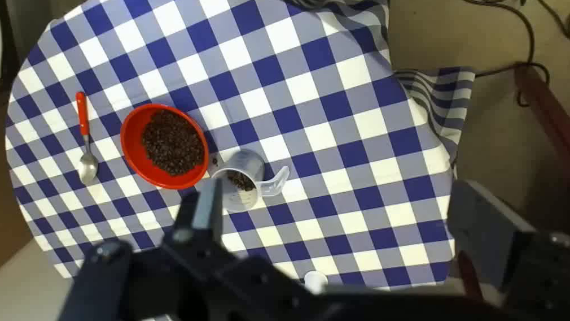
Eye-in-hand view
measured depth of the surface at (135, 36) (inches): 25.8
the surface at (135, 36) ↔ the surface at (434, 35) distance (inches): 37.8
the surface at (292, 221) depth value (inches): 30.3
